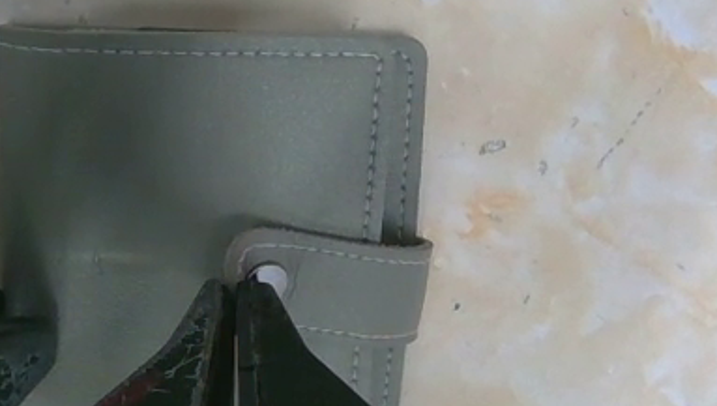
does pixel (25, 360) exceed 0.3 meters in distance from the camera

No

